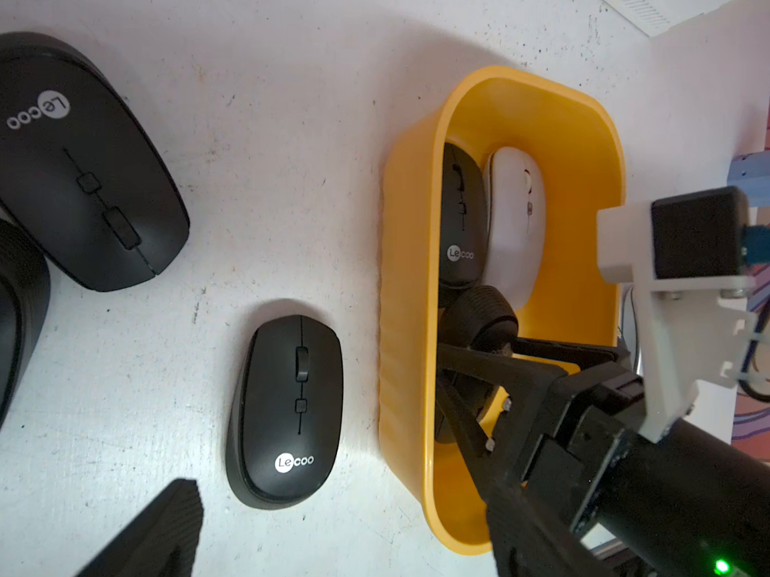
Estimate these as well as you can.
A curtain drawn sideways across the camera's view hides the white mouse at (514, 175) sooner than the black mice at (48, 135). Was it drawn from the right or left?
right
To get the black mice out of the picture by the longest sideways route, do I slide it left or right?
right
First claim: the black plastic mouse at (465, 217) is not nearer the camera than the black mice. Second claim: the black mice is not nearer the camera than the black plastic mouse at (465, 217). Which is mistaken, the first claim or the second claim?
the second claim
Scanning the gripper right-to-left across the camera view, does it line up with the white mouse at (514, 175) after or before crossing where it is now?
before
